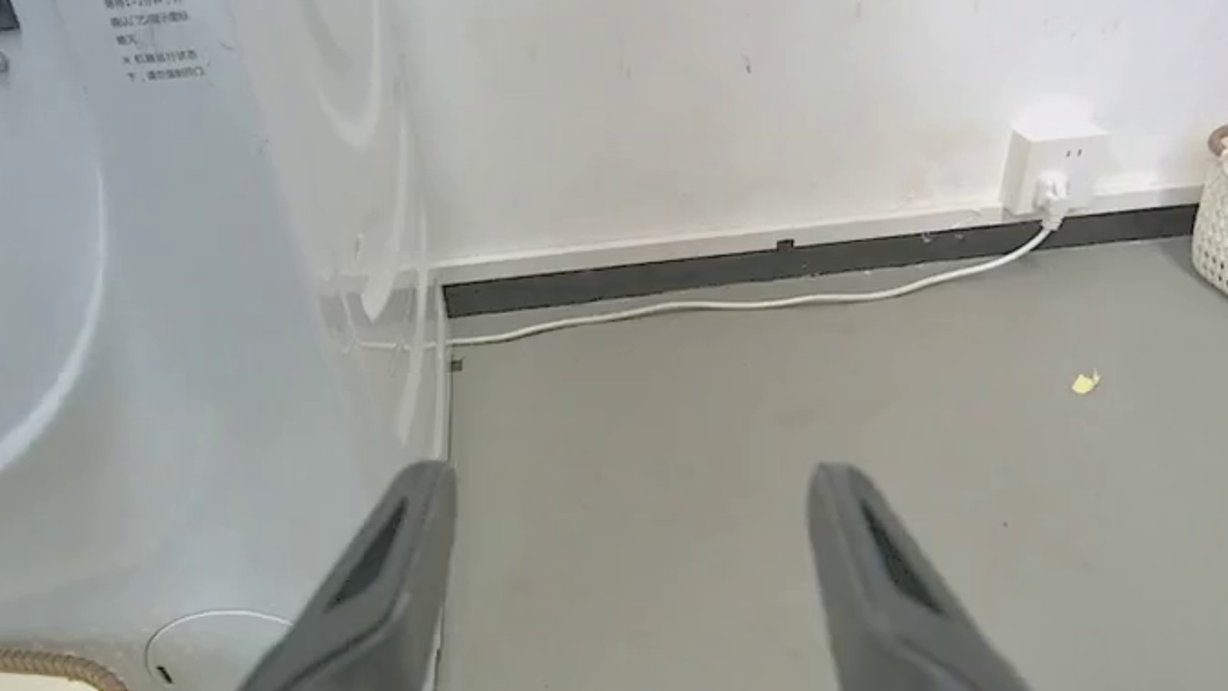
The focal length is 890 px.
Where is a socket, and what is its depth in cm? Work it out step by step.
Pixel: (1059, 142)
Edge pixels: (1006, 159), (1108, 159)
Apparent span = 1108 − 1006 = 102 px
True span ≈ 11.3 cm
Depth = focal length × true span / apparent span = 890 × 11.3 / 102 = 98.6 cm
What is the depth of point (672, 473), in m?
0.818
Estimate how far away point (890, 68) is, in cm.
91.0
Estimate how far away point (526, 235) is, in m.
0.989
